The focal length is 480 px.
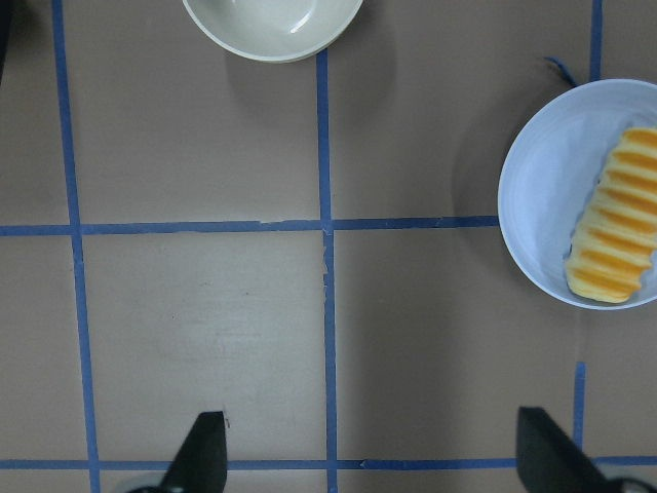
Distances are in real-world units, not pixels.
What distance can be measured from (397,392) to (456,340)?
7.7 cm

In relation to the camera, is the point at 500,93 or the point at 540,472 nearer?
the point at 540,472

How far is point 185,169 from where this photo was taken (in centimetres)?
44.7

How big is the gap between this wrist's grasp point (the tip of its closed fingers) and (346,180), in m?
0.308

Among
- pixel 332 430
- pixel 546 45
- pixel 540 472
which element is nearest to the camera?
pixel 540 472

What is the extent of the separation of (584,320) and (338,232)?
0.820ft

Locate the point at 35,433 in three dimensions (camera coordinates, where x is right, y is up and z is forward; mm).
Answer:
(-301, -189, 482)

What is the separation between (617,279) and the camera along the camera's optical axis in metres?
0.404

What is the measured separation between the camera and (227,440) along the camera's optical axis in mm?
477

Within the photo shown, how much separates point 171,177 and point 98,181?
2.79 inches

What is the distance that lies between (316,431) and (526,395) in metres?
0.208

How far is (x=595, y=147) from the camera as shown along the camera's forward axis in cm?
43.2

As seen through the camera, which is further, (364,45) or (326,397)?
(326,397)

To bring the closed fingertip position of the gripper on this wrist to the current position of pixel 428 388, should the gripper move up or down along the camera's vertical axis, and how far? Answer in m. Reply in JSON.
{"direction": "down", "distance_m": 0.080}

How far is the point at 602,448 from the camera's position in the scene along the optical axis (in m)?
0.468

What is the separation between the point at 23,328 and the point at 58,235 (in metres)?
0.101

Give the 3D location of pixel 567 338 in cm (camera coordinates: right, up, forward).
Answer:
(22.6, -8.6, 45.6)

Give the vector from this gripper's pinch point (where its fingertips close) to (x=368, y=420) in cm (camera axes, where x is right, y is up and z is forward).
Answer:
(2.4, -11.3, 31.0)

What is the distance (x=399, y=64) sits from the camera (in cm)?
43.0

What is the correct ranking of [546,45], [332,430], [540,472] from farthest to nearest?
[332,430]
[546,45]
[540,472]

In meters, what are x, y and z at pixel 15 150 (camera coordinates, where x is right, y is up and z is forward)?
(-0.298, 0.093, 0.449)

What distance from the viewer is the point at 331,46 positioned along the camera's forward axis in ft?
1.410

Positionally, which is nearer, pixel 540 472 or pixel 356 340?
pixel 540 472

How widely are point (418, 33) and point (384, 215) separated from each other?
0.542ft

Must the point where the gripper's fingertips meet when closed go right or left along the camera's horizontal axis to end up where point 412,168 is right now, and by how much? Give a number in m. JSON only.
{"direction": "right", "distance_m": 0.062}

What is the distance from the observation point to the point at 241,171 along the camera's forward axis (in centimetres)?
44.5

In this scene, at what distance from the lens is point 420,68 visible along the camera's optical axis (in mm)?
430
